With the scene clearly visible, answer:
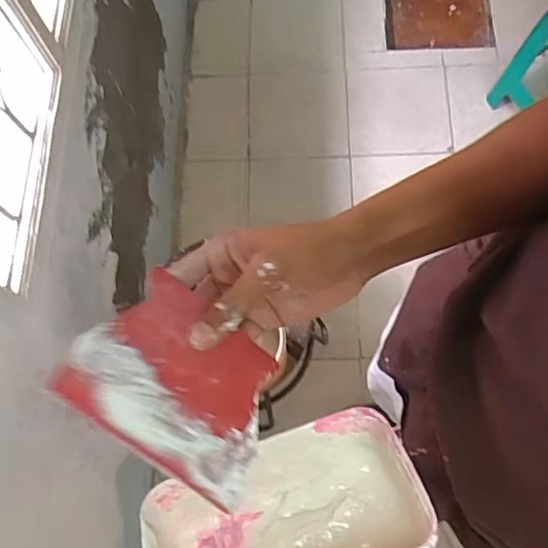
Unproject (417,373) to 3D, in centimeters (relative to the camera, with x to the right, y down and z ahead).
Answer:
(13.2, 9.2, 53.8)

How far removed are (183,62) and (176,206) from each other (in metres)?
0.44

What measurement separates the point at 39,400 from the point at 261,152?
1.14 metres

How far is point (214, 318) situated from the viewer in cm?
36.0

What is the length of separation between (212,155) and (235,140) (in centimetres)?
9.6

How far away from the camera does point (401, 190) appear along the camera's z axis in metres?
0.42

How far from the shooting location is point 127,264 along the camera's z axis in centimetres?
127.5

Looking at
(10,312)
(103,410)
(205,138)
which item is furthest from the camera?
(205,138)

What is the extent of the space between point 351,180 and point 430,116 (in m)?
0.31

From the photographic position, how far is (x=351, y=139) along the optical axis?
174.2 centimetres

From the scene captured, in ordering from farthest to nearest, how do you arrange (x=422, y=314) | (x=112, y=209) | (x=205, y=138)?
(x=205, y=138), (x=112, y=209), (x=422, y=314)

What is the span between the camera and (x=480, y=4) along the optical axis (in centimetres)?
193.3

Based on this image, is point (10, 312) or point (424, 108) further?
point (424, 108)

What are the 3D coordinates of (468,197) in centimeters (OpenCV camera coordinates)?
(14.0, -5.5, 42.1)

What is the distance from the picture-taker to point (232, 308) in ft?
1.18

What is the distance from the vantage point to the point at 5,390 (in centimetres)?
81.2

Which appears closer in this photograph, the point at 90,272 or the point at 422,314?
the point at 422,314

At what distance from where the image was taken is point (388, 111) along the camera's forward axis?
5.801ft

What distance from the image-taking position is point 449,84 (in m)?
1.78

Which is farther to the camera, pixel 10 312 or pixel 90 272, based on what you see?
pixel 90 272

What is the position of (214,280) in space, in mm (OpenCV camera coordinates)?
(-41, 4, 397)

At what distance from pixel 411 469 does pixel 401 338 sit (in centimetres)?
18.0

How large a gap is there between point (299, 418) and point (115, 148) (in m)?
0.76
